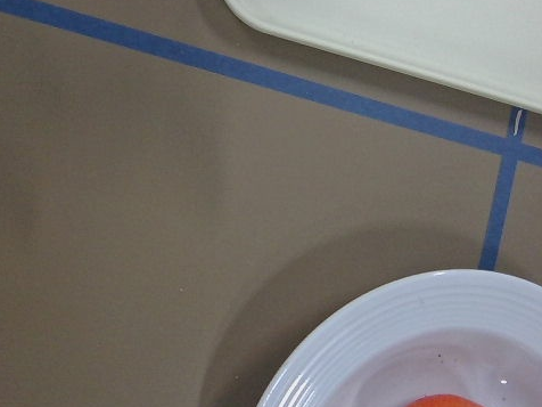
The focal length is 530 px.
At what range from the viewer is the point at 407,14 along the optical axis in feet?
0.937

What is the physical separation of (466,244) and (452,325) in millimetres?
54

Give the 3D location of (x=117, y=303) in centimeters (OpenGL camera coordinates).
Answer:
(-7.5, -4.9, -26.0)

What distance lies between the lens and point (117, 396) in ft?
0.854

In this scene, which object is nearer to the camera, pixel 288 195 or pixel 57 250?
pixel 57 250

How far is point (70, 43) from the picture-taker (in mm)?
254

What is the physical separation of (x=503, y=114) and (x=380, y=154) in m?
0.077

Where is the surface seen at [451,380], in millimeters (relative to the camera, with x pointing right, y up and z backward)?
(95, -93, -286)

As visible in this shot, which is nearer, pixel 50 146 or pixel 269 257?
pixel 50 146

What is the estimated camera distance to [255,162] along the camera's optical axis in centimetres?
27.3

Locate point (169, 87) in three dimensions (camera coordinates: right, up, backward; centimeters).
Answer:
(-5.1, 5.9, -26.4)

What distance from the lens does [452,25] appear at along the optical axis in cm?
29.1

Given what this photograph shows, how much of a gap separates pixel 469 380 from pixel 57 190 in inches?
9.22

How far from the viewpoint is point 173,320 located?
0.871 feet

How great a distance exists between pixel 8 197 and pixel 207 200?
9.5cm

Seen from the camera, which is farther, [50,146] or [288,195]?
[288,195]

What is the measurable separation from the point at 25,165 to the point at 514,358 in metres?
0.263

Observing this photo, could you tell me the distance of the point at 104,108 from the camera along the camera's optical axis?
0.846 feet

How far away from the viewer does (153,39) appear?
262mm

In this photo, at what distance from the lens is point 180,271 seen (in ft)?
0.873

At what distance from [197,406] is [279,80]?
6.74 inches
